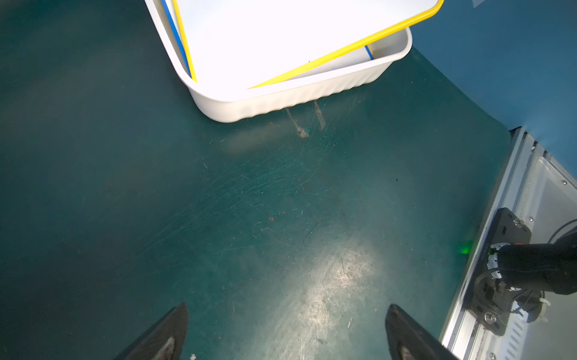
> I want to know how far the storage box @ (281, 102) is from the camera.
A) 27.7 centimetres
B) 43.5 centimetres
A)
> I want to know how far the yellow-edged whiteboard @ (281, 38) is from the camera.
A) 28.6 centimetres
B) 48.1 centimetres
C) 17.0 centimetres
D) 10.1 centimetres
A)
> I want to know how far the point at (81, 276) is from the camera.
A) 20.6 centimetres
B) 11.5 centimetres
A)
> I want to know how far the point at (465, 158) is from the camera.
A) 119.4 centimetres
B) 55.2 centimetres
C) 81.2 centimetres
D) 37.5 centimetres
D)
